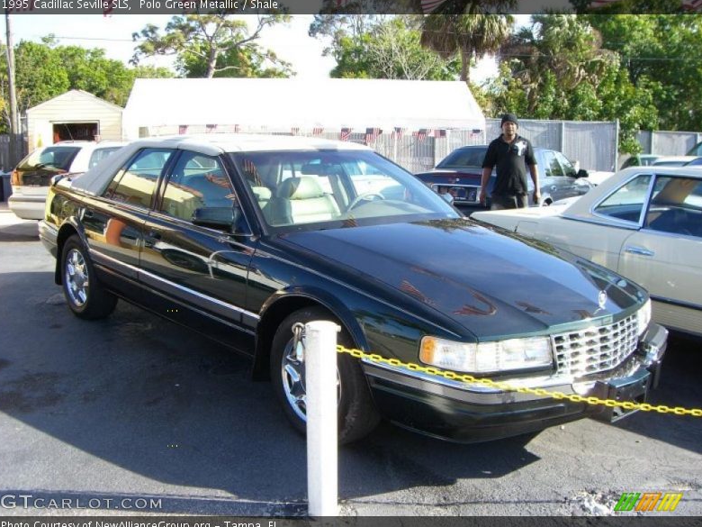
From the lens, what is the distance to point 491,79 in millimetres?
28246

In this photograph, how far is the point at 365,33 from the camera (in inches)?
1469

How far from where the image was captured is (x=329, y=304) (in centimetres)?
352

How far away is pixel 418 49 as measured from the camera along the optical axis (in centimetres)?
3341

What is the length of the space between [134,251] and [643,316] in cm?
341

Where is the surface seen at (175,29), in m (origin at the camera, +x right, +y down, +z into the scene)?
(-8.70, -11.62, 35.10)

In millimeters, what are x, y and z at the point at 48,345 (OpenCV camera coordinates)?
(-2374, 642, 5530)

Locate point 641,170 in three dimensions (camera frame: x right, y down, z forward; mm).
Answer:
(2198, -702, 5368)

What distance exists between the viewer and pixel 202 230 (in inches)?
175

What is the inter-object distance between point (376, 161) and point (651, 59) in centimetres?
3296

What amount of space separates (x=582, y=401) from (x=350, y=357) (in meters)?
1.10

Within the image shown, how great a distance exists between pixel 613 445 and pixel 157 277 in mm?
3080

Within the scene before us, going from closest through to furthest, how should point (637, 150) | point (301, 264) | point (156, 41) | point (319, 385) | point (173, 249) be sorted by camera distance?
point (319, 385), point (301, 264), point (173, 249), point (637, 150), point (156, 41)

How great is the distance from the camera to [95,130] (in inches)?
1132

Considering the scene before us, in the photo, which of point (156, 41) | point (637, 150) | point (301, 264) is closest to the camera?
point (301, 264)

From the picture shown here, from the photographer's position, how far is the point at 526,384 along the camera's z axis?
3.19 meters

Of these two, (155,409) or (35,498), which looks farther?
(155,409)

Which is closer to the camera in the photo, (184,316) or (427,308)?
(427,308)

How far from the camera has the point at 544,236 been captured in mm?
5680

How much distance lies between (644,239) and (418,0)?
68.2ft

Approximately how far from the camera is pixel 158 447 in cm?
378

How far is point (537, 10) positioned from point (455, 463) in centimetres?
2688

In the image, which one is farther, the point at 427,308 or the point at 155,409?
the point at 155,409
